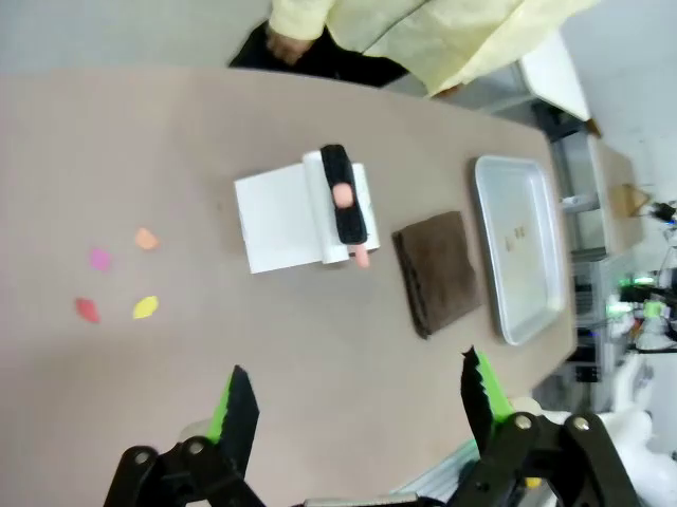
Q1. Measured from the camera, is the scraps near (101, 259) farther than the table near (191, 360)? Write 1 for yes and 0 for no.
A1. 0

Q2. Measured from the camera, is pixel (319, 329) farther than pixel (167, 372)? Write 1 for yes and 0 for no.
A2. 1

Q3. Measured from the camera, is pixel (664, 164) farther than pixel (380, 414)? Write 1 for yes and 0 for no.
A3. 1

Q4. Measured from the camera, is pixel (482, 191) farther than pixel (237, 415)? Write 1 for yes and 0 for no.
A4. 1

